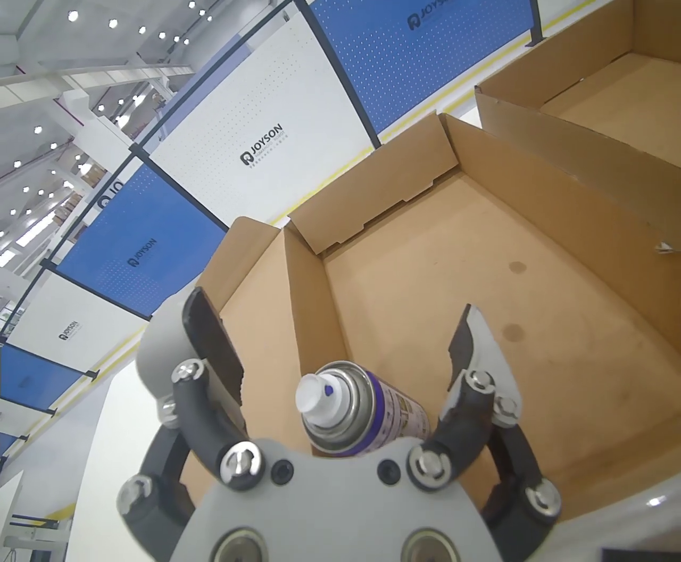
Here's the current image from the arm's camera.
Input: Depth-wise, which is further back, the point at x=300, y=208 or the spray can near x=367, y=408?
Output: I'd go with the point at x=300, y=208.
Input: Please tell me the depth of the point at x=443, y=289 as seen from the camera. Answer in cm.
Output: The depth is 22.9 centimetres.
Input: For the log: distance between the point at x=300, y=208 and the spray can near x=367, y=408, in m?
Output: 0.256 metres
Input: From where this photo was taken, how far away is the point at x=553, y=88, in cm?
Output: Close to 26.3 centimetres.
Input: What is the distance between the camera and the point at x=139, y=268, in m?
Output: The point at x=139, y=268 sits about 2.380 metres away.
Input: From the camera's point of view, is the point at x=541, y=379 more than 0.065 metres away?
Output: yes
